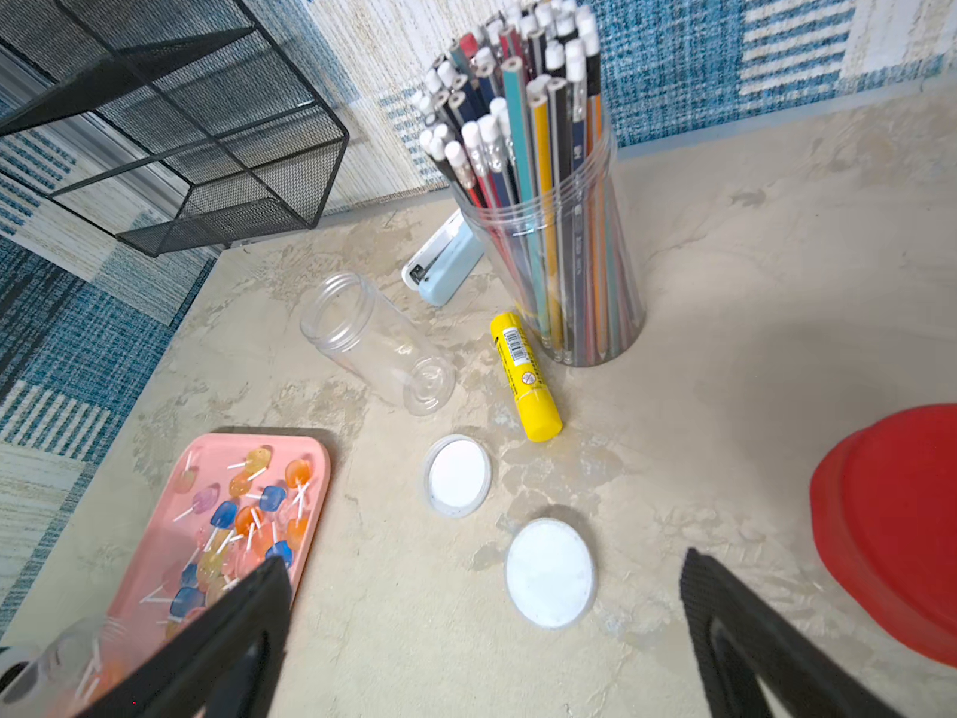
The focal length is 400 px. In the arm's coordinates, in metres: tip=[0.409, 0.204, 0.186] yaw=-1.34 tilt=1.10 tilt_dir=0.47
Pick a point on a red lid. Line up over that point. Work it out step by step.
Red lid: at (947, 547)
Spot straight below the gripper: (615, 620)
Gap right in the picture ≈ 0.112 m
Gap up in the picture ≈ 0.013 m
Picture right, in the arm's axes = (cos(yaw), sin(yaw)) = (cos(-1.34), sin(-1.34)) = (0.229, -0.973)
Picture up, in the arm's axes = (-sin(yaw), cos(yaw)) = (0.973, 0.229)
Move = gap right × picture right + gap up × picture up = 0.112 × (0.229, -0.973) + 0.013 × (0.973, 0.229) = (0.038, -0.106) m
New position = tip + move = (0.409, 0.204) + (0.038, -0.106) = (0.447, 0.098) m
Length of the move = √(0.038² + (-0.106)²) = 0.113 m
Lined up already (within 0.02 m)? 0.113 ≥ 0.02, so no
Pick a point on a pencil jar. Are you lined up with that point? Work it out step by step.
Pencil jar: at (556, 249)
Spot straight below the gripper: (615, 620)
Gap right in the picture ≈ 0.013 m, after correcting for the viewing angle (in raw pixels, the point is left of the landing spot)
Gap up in the picture ≈ 0.149 m
Picture right, in the arm's axes = (cos(yaw), sin(yaw)) = (cos(-1.34), sin(-1.34)) = (0.229, -0.973)
Picture up, in the arm's axes = (-sin(yaw), cos(yaw)) = (0.973, 0.229)
Move = gap right × picture right + gap up × picture up = 0.013 × (0.229, -0.973) + 0.149 × (0.973, 0.229) = (0.148, 0.021) m
New position = tip + move = (0.409, 0.204) + (0.148, 0.021) = (0.557, 0.225) m
Length of the move = √(0.148² + 0.021²) = 0.149 m
Lined up (within 0.02 m)? 0.149 ≥ 0.02, so no
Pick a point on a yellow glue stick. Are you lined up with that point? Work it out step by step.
Yellow glue stick: at (525, 373)
Spot straight below the gripper: (615, 620)
Gap right in the picture ≈ -0.036 m
Gap up in the picture ≈ 0.141 m
Picture right, in the arm's axes = (cos(yaw), sin(yaw)) = (cos(-1.34), sin(-1.34)) = (0.229, -0.973)
Picture up, in the arm's axes = (-sin(yaw), cos(yaw)) = (0.973, 0.229)
Move = gap right × picture right + gap up × picture up = -0.036 × (0.229, -0.973) + 0.141 × (0.973, 0.229) = (0.129, 0.067) m
New position = tip + move = (0.409, 0.204) + (0.129, 0.067) = (0.538, 0.271) m
Length of the move = √(0.129² + 0.067²) = 0.145 m
Lined up (within 0.02 m)? 0.145 ≥ 0.02, so no
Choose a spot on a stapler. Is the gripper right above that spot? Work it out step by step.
Stapler: at (443, 268)
Spot straight below the gripper: (615, 620)
Gap right in the picture ≈ -0.109 m
Gap up in the picture ≈ 0.258 m
Picture right, in the arm's axes = (cos(yaw), sin(yaw)) = (cos(-1.34), sin(-1.34)) = (0.229, -0.973)
Picture up, in the arm's axes = (-sin(yaw), cos(yaw)) = (0.973, 0.229)
Move = gap right × picture right + gap up × picture up = -0.109 × (0.229, -0.973) + 0.258 × (0.973, 0.229) = (0.226, 0.165) m
New position = tip + move = (0.409, 0.204) + (0.226, 0.165) = (0.635, 0.369) m
Length of the move = √(0.226² + 0.165²) = 0.280 m
Lined up (within 0.02 m)? 0.280 ≥ 0.02, so no
